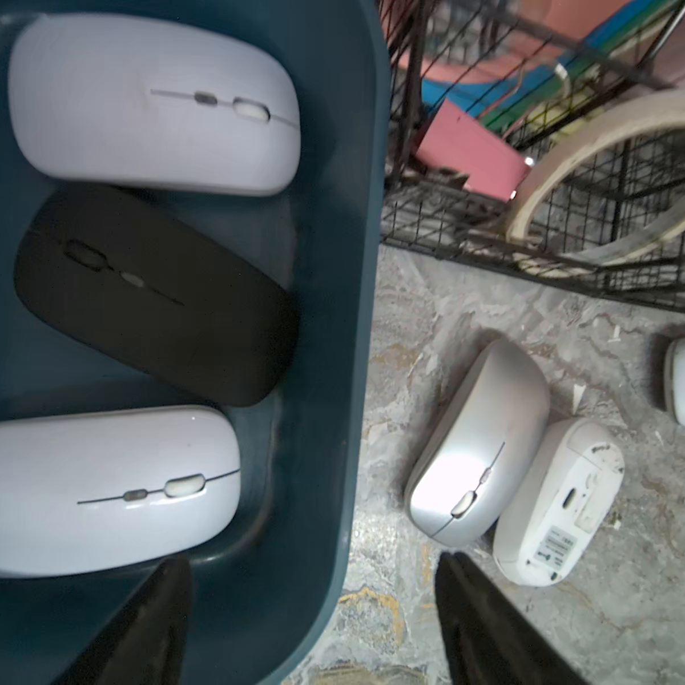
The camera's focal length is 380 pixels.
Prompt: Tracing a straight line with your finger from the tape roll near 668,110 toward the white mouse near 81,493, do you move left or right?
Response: left

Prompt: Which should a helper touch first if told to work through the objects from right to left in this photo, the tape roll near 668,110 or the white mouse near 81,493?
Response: the tape roll

